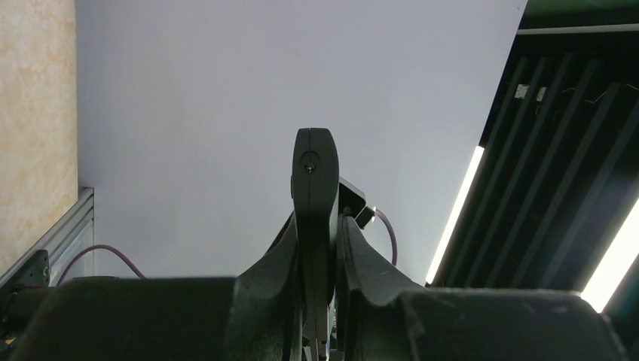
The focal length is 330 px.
[INFO] distance the surface at (98,35) to the surface at (454,245) (meters): 2.464
[INFO] the surface at (336,286) depth value (meters): 0.109
[INFO] depth to the surface at (579,113) (meters): 1.752
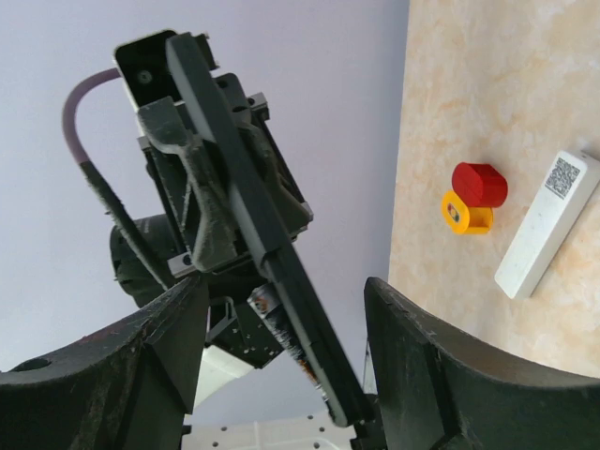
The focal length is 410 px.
[INFO] distance the surface at (595,359) to the surface at (298,328) (meters): 0.337
[INFO] the surface at (40,49) depth value (meters): 0.622
[INFO] depth to the surface at (298,328) (meters): 0.123
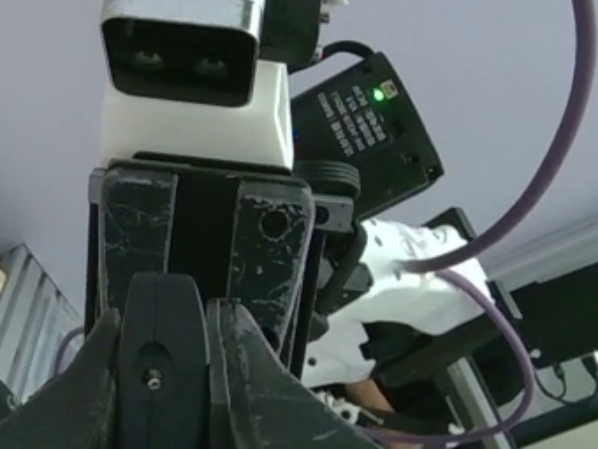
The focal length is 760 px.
[INFO] distance the surface at (175,66) to the surface at (171,213) (meters): 0.041
[INFO] the surface at (175,66) depth value (meters): 0.205
[INFO] depth to the surface at (495,78) (meters): 0.806
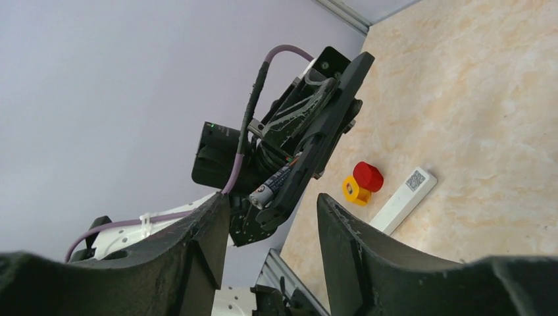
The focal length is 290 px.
[INFO] distance the surface at (32,82) to the surface at (266,141) (meters): 0.660
[INFO] the surface at (32,82) depth value (meters): 0.613
[INFO] depth to the surface at (193,196) (meters): 0.747
